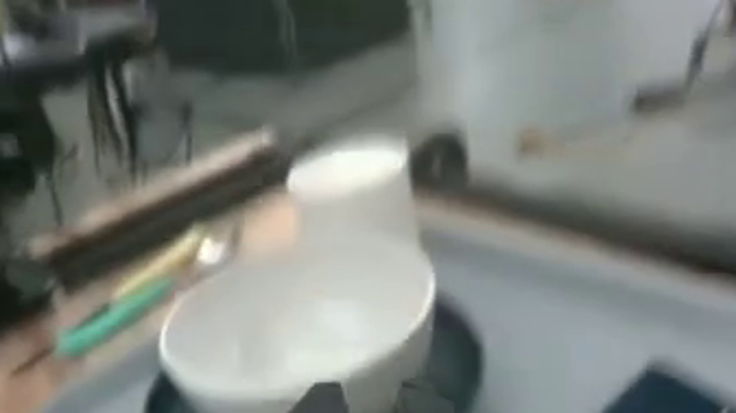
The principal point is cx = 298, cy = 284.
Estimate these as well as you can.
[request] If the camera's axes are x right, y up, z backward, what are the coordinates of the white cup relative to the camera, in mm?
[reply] [33, 69, -481]
